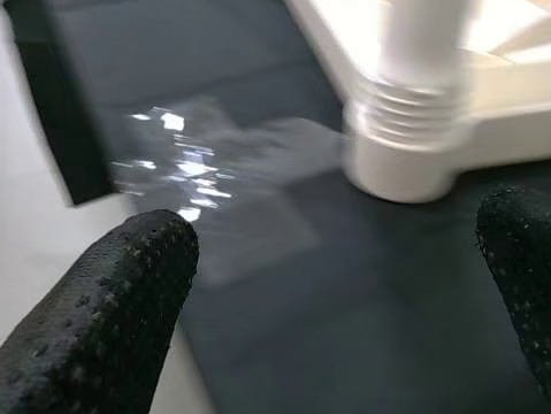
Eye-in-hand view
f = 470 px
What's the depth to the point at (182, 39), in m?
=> about 0.370 m
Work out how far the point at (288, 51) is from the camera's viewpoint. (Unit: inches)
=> about 13.7 in
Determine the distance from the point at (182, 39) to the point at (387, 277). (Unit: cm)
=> about 27.0 cm
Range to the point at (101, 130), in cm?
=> about 28.1 cm
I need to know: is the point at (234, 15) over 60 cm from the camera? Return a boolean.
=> false
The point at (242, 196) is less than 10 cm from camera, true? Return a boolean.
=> false
